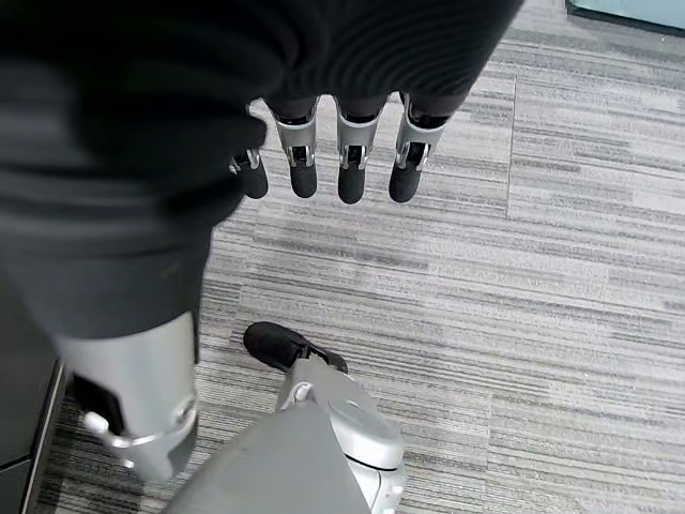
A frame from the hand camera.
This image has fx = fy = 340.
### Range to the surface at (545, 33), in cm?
68.9

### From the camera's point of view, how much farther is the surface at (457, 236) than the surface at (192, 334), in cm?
52.9

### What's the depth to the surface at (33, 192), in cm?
6.0

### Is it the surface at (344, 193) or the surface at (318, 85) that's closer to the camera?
surface at (318, 85)

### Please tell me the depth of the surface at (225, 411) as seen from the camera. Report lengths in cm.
55.7

